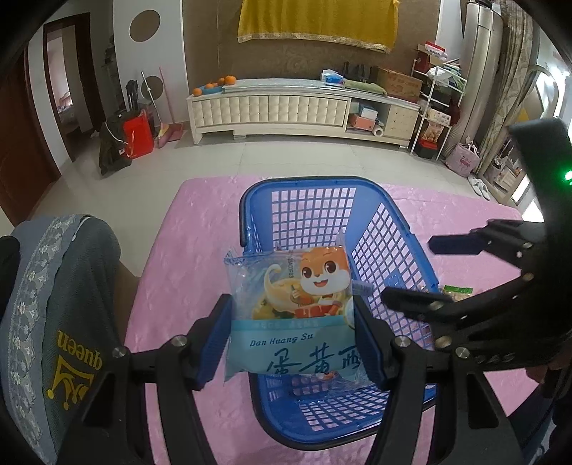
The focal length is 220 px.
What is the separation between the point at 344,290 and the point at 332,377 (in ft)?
0.521

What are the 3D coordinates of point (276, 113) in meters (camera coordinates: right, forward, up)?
(-0.088, 1.290, 0.844)

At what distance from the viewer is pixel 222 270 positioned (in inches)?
12.29

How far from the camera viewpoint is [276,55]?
119.6 cm

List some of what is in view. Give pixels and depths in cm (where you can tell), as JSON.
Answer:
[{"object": "blue plastic basket", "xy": [390, 229], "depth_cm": 23.5}, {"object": "grey cover", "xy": [54, 304]}]

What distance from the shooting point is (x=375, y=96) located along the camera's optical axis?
1.167m

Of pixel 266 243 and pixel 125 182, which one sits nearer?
pixel 266 243

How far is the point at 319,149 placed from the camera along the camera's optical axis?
1359mm

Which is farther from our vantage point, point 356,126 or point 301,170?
point 356,126

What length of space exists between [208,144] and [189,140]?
0.227 metres

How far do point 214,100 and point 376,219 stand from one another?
1403mm

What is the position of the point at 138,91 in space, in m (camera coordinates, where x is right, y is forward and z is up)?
(-1.240, 1.159, 1.217)

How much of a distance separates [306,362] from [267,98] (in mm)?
1475

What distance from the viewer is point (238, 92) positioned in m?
1.144

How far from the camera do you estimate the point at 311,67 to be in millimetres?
1283

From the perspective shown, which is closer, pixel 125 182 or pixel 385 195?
pixel 385 195

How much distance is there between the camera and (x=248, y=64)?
1.239m

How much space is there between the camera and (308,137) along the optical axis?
4.816 ft
